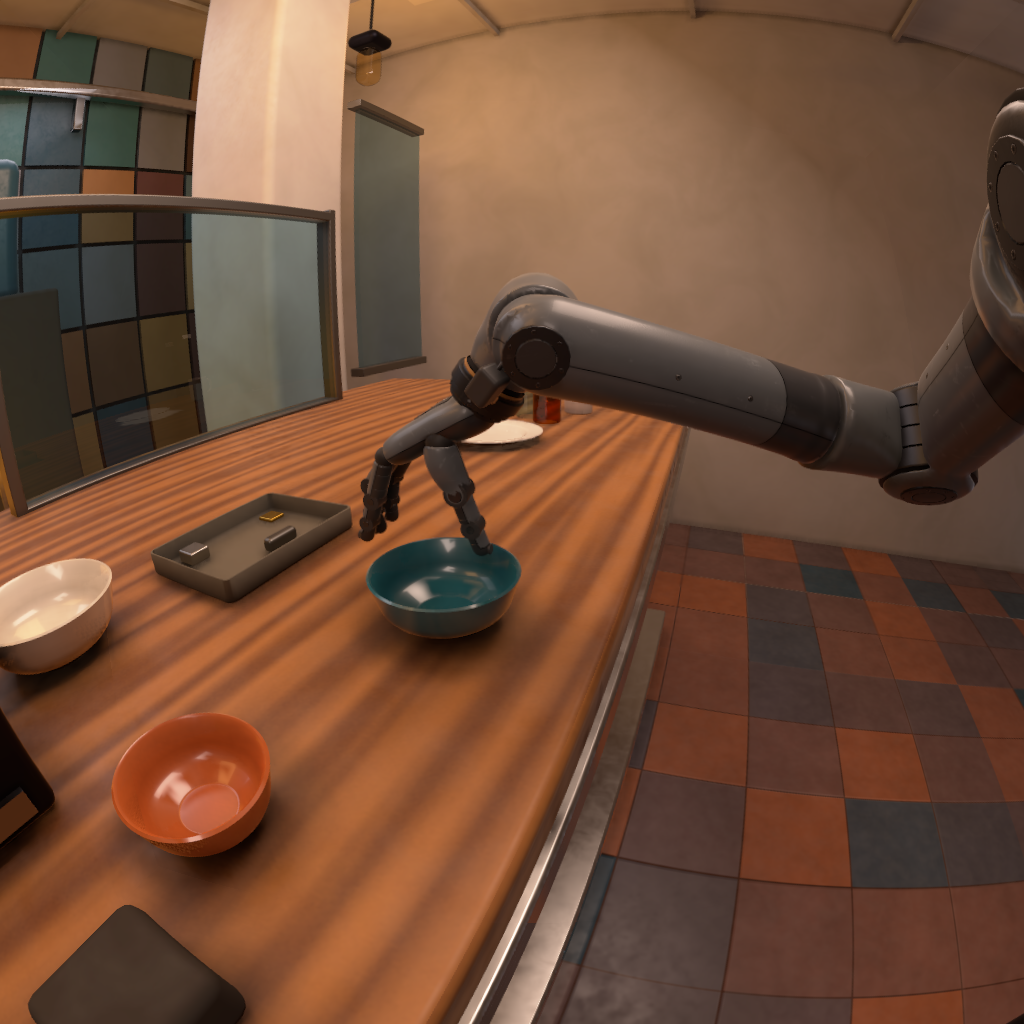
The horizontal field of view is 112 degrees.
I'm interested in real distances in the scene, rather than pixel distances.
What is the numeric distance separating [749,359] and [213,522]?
0.64m

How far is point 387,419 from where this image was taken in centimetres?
130.1

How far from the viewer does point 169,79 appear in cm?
190.0

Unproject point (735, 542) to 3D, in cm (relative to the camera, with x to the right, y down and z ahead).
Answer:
(127.7, 17.4, 280.5)

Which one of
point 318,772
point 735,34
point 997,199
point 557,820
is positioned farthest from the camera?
point 735,34

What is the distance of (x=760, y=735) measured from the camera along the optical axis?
1454 millimetres

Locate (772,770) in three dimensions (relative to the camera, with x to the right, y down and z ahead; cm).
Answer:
(78.5, 77.9, 131.1)

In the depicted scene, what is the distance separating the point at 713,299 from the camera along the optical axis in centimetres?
253.1

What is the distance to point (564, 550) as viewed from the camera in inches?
23.62

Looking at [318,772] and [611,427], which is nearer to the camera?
[318,772]

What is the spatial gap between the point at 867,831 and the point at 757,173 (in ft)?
9.66

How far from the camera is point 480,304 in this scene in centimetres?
302.2

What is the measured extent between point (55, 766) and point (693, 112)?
10.878 ft

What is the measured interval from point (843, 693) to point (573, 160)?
2.95 metres

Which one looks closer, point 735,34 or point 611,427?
point 611,427

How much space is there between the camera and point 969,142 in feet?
5.13

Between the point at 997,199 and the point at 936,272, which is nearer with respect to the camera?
the point at 997,199

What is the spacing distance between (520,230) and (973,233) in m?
2.67

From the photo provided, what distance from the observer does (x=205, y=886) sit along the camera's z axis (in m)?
0.20

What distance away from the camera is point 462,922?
204 millimetres

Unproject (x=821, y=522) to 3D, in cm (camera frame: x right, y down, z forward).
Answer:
(182.0, 6.2, 271.4)

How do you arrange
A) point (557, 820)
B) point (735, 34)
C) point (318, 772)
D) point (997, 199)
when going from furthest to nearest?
point (735, 34), point (557, 820), point (318, 772), point (997, 199)

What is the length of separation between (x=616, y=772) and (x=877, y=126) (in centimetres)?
329.3
